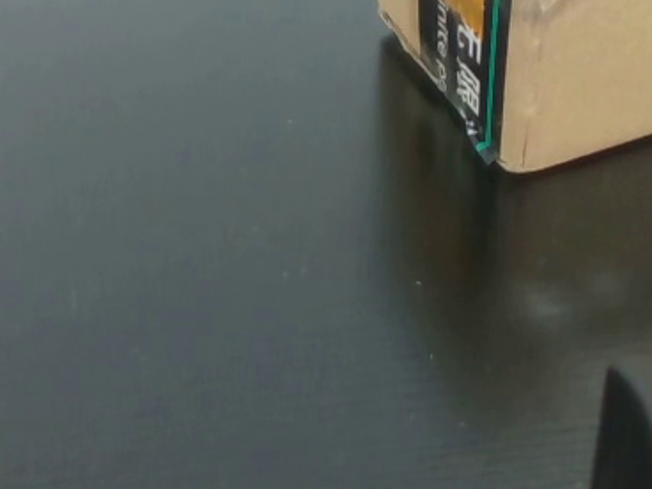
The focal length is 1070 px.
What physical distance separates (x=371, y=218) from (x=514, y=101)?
0.181ft

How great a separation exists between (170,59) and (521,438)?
208 millimetres

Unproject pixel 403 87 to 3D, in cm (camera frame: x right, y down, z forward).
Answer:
(2.7, -5.6, 38.1)

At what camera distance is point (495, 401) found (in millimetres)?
277

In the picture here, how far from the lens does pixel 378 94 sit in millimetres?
378

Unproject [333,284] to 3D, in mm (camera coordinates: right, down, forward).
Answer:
(2, 12, 310)

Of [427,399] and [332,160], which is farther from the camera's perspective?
[332,160]

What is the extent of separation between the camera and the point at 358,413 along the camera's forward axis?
27.5cm

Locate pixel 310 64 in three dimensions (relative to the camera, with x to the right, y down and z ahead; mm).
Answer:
(-6, -66, 394)

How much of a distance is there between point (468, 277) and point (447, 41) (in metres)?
0.087

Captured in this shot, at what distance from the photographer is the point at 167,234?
329 millimetres

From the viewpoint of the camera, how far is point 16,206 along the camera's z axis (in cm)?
34.2

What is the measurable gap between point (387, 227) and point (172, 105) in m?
0.101

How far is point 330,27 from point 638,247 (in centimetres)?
15.5

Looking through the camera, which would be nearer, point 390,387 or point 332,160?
point 390,387

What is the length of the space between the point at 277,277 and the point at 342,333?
1.18 inches

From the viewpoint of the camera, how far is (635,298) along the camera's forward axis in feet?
0.987

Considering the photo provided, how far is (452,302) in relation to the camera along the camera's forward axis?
0.303 m

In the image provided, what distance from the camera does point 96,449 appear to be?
0.271 m

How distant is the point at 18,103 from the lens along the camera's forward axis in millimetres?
385
